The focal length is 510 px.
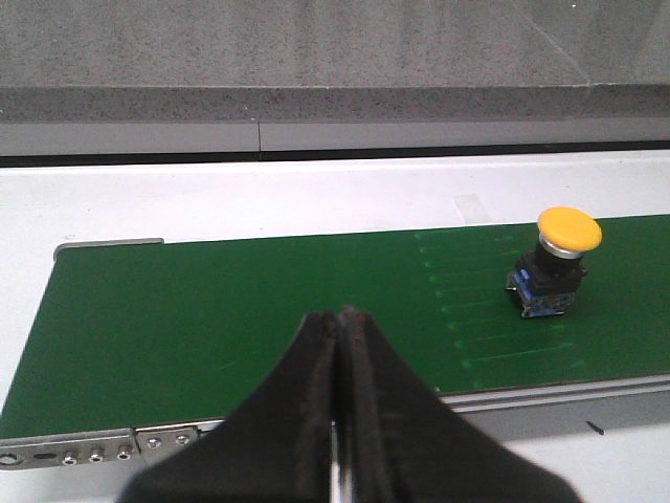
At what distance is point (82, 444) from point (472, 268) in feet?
0.921

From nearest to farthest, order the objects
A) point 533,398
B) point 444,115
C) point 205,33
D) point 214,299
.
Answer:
point 533,398, point 214,299, point 444,115, point 205,33

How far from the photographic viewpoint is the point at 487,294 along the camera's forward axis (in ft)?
1.225

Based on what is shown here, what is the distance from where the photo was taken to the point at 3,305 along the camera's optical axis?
1.402 feet

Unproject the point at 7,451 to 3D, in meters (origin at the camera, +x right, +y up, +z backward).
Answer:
(-0.176, -0.119, -0.276)

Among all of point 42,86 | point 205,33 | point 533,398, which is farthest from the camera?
point 205,33

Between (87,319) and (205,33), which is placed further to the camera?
(205,33)

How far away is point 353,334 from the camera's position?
0.093m

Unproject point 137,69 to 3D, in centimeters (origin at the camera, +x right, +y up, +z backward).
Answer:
(-20.8, 16.6, -54.2)

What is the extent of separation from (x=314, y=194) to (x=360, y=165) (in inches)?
3.14

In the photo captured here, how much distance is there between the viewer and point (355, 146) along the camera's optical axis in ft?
2.005

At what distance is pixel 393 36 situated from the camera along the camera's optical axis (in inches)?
25.69

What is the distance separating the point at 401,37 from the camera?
0.651 metres

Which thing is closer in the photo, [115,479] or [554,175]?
[115,479]

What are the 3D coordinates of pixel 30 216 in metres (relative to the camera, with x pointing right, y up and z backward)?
(-0.298, 0.012, -0.506)

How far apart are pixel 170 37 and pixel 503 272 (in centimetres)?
46.6

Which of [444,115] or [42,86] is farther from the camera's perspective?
[444,115]

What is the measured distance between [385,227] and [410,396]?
45.7 cm

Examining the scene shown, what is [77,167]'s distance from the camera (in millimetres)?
569

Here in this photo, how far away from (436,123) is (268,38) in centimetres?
22.8

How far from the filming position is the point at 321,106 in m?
0.556

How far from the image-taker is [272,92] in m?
0.538

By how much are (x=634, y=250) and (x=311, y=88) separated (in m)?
0.336
